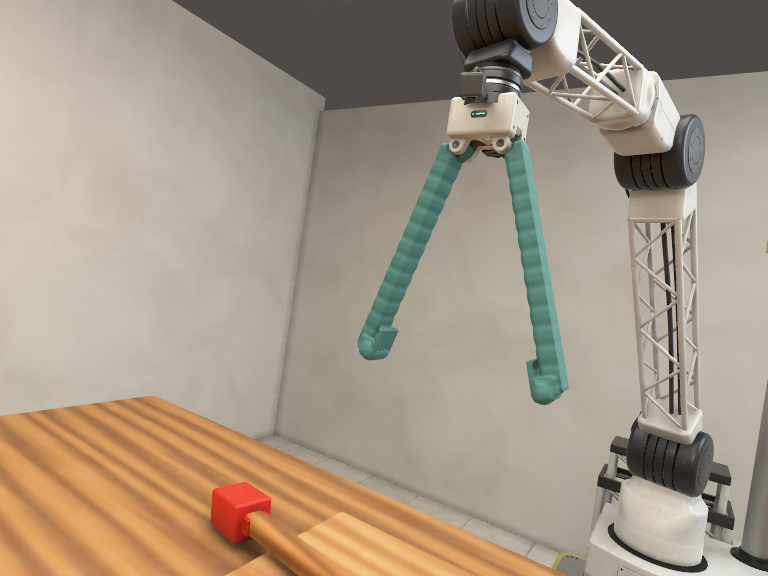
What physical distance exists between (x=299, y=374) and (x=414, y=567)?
248.2 centimetres

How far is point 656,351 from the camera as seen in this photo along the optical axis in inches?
43.46

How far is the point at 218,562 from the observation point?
1.885ft

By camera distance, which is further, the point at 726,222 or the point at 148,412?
the point at 726,222

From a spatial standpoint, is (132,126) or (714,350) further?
(132,126)

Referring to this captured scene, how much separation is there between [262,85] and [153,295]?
1288 millimetres

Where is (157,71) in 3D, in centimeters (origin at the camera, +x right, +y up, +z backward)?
(-101.6, 97.1, -213.5)

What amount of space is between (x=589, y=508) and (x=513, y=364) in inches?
26.95

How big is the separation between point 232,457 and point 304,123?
2463mm

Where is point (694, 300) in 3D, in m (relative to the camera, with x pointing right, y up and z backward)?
(0.648, -0.026, -0.993)

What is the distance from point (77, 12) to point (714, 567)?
8.803 ft

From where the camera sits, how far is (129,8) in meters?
2.001

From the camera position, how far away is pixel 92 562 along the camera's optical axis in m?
0.542

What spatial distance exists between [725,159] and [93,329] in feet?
8.857

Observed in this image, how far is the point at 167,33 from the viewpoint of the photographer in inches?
84.66

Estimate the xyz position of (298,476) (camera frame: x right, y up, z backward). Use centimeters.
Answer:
(-15.2, -33.4, -84.4)

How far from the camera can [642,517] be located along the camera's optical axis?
1089mm

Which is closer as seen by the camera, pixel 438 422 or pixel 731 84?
pixel 731 84

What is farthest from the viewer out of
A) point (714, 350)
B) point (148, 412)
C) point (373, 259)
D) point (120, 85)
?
point (373, 259)

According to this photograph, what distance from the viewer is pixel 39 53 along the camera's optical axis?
1.758 metres

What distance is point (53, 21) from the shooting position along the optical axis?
178.2 cm

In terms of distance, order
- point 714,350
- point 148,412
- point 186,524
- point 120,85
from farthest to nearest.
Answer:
point 120,85
point 714,350
point 148,412
point 186,524

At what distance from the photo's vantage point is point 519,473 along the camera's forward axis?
2.233m
